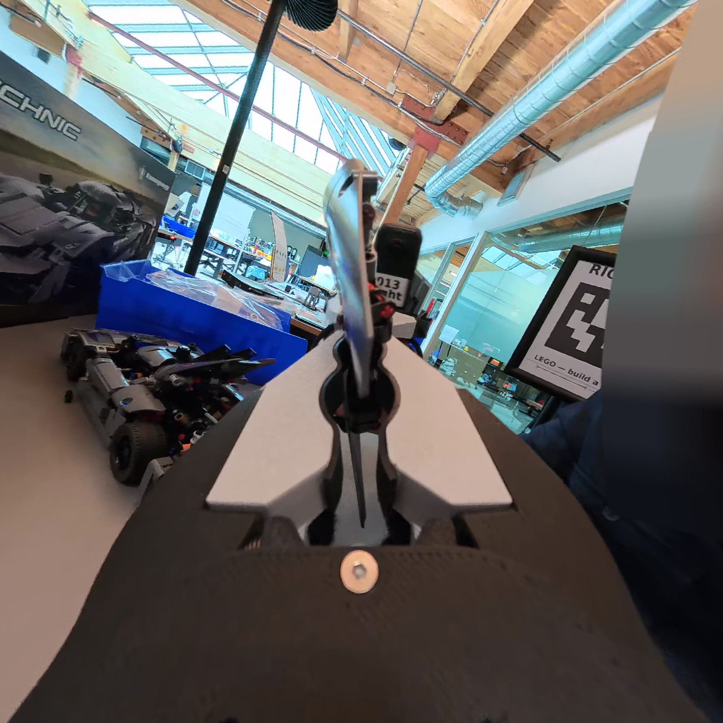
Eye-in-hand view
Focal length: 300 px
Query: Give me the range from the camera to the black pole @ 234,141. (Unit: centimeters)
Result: 127 cm.
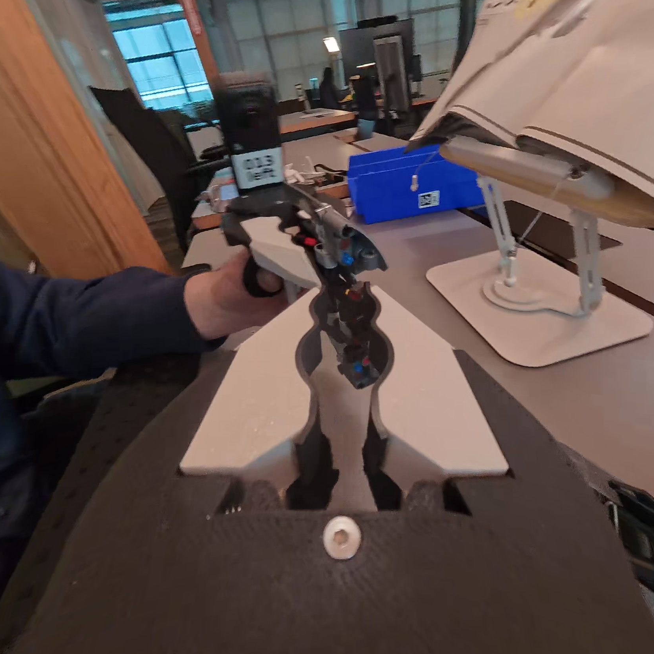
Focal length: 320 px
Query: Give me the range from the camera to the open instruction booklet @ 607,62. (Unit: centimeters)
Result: 21 cm.
